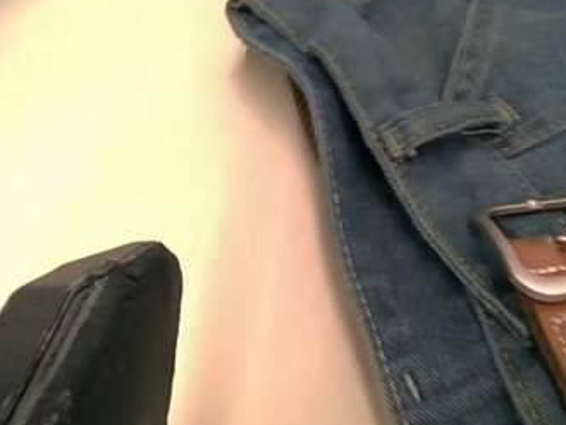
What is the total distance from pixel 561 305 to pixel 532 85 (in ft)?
0.34

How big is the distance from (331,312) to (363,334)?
0.01m

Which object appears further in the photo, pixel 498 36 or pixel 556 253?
pixel 498 36

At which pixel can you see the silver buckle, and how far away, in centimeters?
(556,231), 17.9 centimeters

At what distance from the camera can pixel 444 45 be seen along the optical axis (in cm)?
25.5

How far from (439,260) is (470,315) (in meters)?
0.02

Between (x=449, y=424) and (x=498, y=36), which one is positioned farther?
(x=498, y=36)

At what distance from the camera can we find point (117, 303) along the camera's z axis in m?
0.07

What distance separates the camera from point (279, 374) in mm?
188

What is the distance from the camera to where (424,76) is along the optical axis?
244mm

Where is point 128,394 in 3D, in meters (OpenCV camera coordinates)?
(-0.017, 0.020, 0.074)

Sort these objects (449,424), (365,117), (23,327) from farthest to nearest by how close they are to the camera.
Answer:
(365,117) → (449,424) → (23,327)

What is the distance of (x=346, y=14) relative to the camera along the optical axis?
25.3 cm

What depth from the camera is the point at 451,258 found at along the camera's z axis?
0.590 feet

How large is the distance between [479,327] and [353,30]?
0.13 meters

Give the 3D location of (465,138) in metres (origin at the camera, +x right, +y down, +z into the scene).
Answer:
(0.059, -0.024, 0.214)

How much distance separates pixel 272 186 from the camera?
0.783ft

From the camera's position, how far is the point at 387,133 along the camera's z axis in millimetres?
209
